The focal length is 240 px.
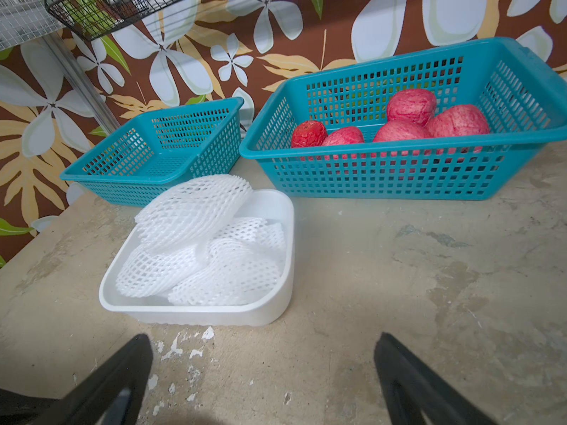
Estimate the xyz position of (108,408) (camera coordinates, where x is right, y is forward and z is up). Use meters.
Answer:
(-0.054, 0.068, -0.056)

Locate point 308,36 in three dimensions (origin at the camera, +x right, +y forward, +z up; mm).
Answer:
(44, 454, 308)

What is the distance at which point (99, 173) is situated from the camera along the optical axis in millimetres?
516

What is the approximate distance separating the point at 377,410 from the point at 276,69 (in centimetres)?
53.8

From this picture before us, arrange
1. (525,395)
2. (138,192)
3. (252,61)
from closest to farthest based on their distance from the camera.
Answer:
1. (525,395)
2. (138,192)
3. (252,61)

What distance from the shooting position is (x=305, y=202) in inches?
15.43

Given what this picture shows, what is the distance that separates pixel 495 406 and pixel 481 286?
97 mm

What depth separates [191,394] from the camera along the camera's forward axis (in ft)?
0.785

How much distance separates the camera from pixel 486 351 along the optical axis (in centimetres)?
22.1

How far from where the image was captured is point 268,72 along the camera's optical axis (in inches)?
20.29

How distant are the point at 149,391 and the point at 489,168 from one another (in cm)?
43.0

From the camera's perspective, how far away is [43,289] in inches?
15.43

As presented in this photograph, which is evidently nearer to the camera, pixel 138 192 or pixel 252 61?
pixel 138 192

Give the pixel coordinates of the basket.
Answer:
(402, 151)

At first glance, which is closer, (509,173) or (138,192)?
(509,173)

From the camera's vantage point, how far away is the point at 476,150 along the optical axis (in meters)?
0.261

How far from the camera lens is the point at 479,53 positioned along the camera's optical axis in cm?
39.1

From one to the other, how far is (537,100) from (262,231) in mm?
329
